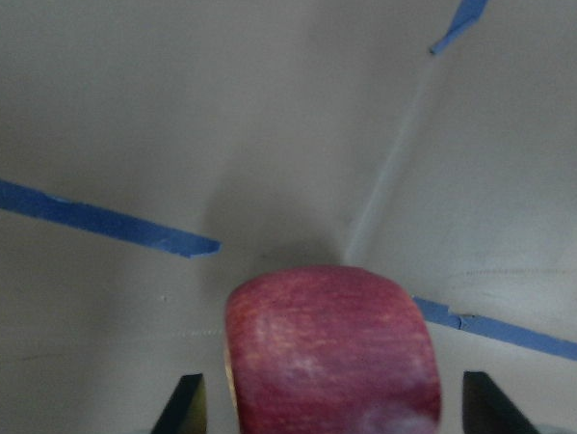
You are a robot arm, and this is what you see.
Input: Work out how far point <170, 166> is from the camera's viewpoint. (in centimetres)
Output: around 16 centimetres
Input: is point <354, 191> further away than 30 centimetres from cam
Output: no
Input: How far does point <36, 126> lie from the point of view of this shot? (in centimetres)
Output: around 15 centimetres
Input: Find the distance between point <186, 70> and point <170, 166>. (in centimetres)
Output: around 3 centimetres
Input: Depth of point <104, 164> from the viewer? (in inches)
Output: around 6 inches
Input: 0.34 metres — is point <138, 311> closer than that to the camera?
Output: yes
